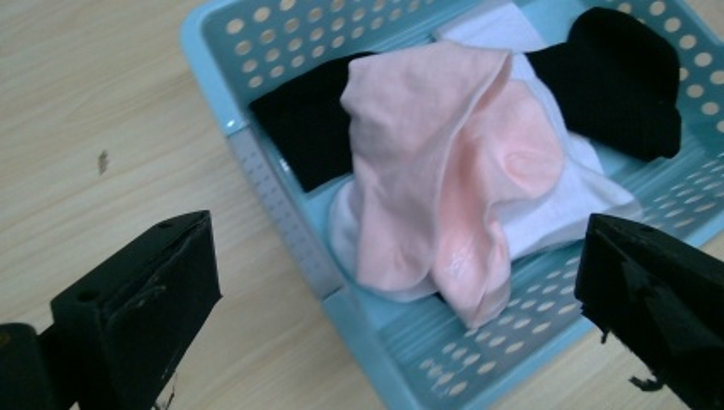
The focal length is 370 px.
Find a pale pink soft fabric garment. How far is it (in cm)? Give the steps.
Position in the image: (437, 98)
Edge pixels: (445, 41), (468, 325)
Size in the image = √((468 - 445)² + (325 - 41)²) = 285 px
True size ≈ 15.7 cm
Depth = focal length · true size / size in the image = 370 · 15.7 / 285 = 20.4 cm
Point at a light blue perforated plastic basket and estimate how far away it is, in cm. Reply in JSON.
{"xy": [436, 364], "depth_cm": 18.6}
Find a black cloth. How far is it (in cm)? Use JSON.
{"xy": [607, 72], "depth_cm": 25.2}
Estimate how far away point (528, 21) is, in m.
0.278
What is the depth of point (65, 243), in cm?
22.3
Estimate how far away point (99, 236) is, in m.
0.225
